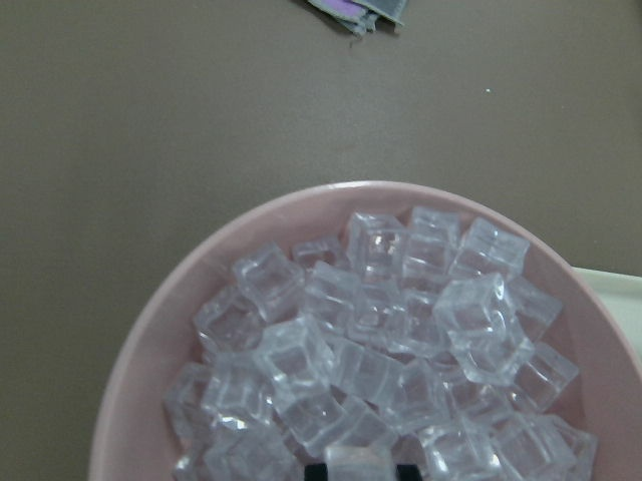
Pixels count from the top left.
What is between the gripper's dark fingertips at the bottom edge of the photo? A clear, ice-like cube
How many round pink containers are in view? There is one round pink container.
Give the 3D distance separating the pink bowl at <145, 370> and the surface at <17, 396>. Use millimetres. 114mm
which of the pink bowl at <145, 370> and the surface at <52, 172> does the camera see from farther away The surface at <52, 172>
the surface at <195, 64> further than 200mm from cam Yes
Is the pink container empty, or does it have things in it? It has many things in it
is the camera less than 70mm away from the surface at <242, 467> No
